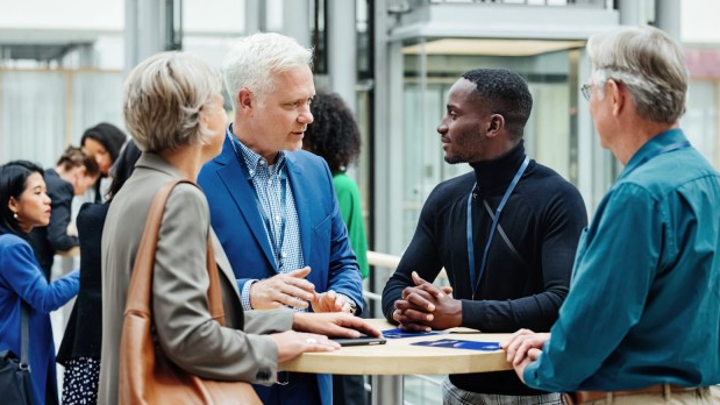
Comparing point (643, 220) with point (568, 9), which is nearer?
point (643, 220)

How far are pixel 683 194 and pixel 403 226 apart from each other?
7.82 metres

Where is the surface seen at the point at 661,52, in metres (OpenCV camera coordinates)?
(0.59, -0.29, 2.28)

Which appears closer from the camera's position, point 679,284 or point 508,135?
point 679,284

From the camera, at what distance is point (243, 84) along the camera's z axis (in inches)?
118

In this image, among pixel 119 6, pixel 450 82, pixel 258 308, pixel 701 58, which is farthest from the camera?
pixel 119 6

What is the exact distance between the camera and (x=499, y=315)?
2.80 metres

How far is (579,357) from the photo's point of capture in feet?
7.32

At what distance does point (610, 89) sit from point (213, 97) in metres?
0.79

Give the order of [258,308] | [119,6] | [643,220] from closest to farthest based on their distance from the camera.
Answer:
[643,220] < [258,308] < [119,6]

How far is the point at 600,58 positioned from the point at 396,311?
2.90ft

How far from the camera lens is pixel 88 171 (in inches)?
274

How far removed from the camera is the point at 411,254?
317 centimetres

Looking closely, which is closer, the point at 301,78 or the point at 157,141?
the point at 157,141

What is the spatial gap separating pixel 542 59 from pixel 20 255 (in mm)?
5935

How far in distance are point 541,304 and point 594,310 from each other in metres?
0.59

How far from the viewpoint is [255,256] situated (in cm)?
291

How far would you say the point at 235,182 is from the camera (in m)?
2.95

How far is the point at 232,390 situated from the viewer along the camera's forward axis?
2.26m

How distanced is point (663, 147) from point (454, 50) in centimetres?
749

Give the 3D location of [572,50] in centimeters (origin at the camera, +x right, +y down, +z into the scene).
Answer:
(175, -124, 962)

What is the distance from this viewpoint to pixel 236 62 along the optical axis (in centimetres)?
300

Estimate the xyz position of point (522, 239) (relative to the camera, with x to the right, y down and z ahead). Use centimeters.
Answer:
(40, 9, 290)
